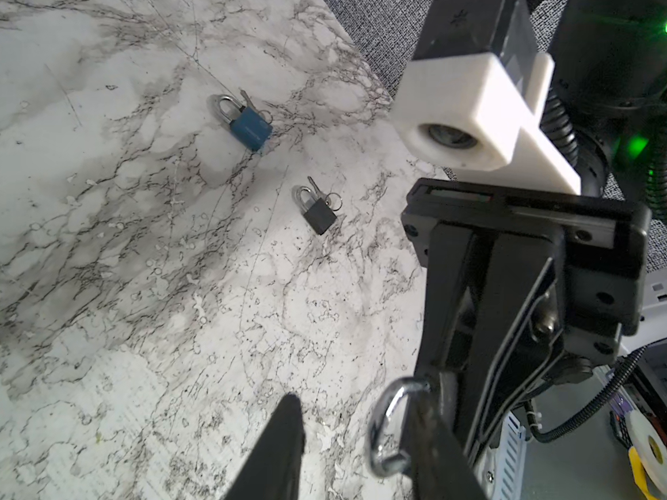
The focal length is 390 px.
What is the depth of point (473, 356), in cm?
14.0
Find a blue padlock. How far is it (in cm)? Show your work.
Location: (251, 128)
Endpoints: (224, 95), (263, 142)
Apparent span = sqrt((263 - 224)^2 + (142 - 95)^2) = 61 px
True span ≈ 6.7 cm
Depth = focal length * true span / apparent span = 390 * 6.7 / 61 = 42.8 cm
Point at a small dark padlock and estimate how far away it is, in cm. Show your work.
Location: (312, 202)
Endpoints: (304, 186), (333, 222)
Apparent span = sqrt((333 - 304)^2 + (222 - 186)^2) = 46 px
True span ≈ 5.0 cm
Depth = focal length * true span / apparent span = 390 * 5.0 / 46 = 42.4 cm
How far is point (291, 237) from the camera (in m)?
0.384
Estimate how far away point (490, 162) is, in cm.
12.4
